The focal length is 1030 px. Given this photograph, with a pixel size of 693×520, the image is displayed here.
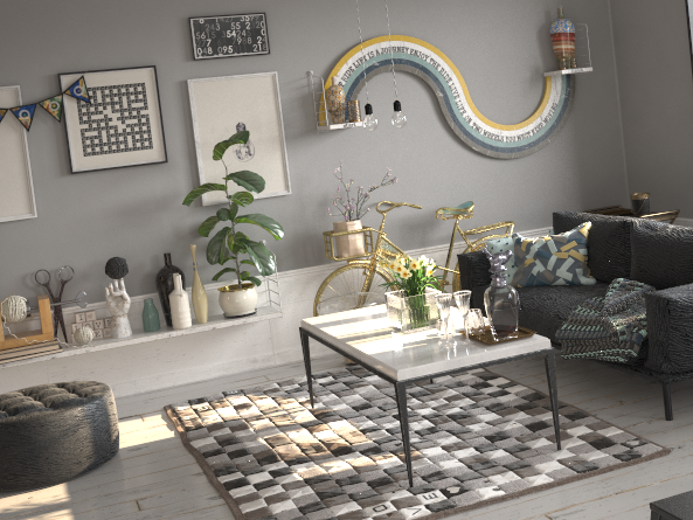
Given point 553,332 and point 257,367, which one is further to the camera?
point 257,367

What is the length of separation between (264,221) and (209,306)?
0.67m

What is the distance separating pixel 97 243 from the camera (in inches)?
255

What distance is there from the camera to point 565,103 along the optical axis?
290 inches

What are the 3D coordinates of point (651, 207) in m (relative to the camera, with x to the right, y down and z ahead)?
(2.22, -0.38, 7.37)

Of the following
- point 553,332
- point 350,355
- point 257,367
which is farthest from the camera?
point 257,367

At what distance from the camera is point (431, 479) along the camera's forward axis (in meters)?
4.36

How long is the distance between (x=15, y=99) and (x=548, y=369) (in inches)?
142

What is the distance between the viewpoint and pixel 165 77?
650 centimetres

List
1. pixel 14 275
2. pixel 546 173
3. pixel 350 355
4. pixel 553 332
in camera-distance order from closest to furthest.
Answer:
pixel 350 355, pixel 553 332, pixel 14 275, pixel 546 173

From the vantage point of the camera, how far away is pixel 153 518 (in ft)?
14.6

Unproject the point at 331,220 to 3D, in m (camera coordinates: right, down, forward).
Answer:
(-0.10, -0.27, 6.92)

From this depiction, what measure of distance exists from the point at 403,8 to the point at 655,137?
2.01 m

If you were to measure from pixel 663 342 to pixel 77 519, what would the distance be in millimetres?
2658

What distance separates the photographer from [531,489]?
13.5ft

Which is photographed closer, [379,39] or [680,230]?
[680,230]

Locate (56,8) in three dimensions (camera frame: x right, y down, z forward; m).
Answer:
(-1.74, -1.51, 6.26)

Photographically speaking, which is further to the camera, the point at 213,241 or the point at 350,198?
the point at 350,198

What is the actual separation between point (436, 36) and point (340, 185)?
1.24 metres

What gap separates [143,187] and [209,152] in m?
0.46

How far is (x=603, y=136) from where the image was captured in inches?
296

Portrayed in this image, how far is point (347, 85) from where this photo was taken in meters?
6.83

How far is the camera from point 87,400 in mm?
5149
